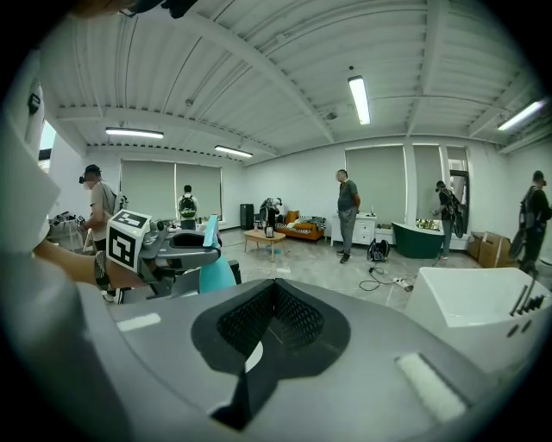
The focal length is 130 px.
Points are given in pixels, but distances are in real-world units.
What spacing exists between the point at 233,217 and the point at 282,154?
325.9 cm

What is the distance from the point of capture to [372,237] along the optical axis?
2561 millimetres

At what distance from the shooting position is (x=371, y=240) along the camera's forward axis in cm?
257.9

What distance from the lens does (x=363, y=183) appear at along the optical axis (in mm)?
3060

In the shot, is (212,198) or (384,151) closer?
(384,151)

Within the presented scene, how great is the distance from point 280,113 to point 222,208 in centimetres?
405.5

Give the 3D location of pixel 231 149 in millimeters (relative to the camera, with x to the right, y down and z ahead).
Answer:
(-1190, -1801, 3127)

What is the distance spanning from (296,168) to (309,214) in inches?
60.88

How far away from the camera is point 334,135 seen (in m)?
3.02

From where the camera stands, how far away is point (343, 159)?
3.21 metres

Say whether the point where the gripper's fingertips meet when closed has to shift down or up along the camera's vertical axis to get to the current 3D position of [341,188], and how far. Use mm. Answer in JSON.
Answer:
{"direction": "up", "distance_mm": 633}

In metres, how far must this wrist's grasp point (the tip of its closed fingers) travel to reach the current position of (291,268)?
2.27

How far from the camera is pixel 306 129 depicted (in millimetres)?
2835

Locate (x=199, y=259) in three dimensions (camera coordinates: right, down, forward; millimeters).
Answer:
(-122, 66, 185)

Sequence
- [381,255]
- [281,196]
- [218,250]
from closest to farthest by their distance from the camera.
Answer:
[218,250] → [381,255] → [281,196]

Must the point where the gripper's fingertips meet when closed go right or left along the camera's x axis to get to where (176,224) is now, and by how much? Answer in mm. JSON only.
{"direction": "left", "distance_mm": 3350}

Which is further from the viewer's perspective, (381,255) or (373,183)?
(373,183)

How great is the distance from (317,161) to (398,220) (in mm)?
2750

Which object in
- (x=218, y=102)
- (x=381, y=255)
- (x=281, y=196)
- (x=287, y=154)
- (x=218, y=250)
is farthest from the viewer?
(x=281, y=196)

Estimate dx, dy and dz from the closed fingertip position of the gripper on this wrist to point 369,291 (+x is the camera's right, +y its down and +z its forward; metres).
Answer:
(1.245, 0.927, 1.279)

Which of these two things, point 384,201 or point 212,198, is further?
point 212,198

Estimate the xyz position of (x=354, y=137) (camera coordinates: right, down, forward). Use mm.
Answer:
(1997, -2044, 2727)

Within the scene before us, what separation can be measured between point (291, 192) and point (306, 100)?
2782 mm

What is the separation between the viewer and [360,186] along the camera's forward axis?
10.211 ft

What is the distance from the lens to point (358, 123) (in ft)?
7.69

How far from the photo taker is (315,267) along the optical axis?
2.18 metres

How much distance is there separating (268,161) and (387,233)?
4418 mm
